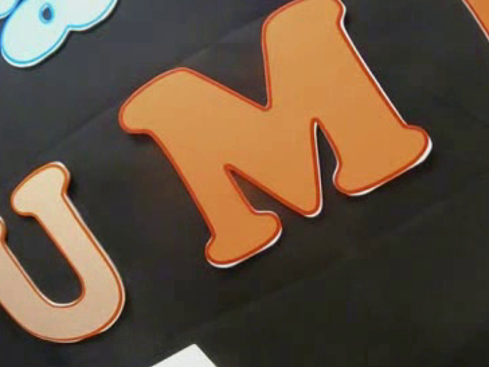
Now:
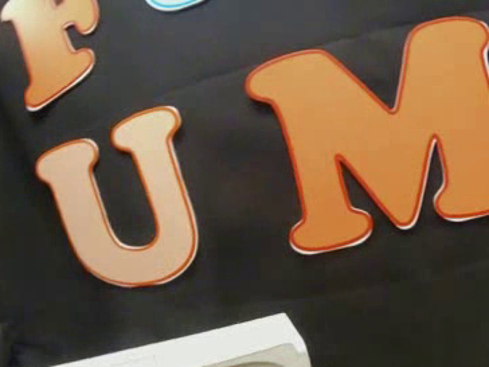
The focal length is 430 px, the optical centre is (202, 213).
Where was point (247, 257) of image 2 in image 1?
[173, 284]
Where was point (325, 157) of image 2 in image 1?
[215, 170]
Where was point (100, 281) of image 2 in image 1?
[48, 342]
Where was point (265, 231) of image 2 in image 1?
[181, 256]
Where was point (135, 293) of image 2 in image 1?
[84, 345]
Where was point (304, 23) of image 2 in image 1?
[159, 44]
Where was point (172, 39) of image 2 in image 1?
[40, 93]
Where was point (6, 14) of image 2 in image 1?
out of view
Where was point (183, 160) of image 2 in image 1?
[83, 210]
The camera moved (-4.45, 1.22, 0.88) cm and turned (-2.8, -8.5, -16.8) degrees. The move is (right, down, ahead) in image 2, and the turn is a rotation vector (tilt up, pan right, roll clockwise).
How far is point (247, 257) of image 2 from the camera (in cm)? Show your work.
In image 1: (173, 284)
Lens distortion: too large to triangulate
Depth ≈ 65.1 cm
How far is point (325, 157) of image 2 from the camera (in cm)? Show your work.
In image 1: (215, 170)
Lens distortion: too large to triangulate
Depth ≈ 58.0 cm
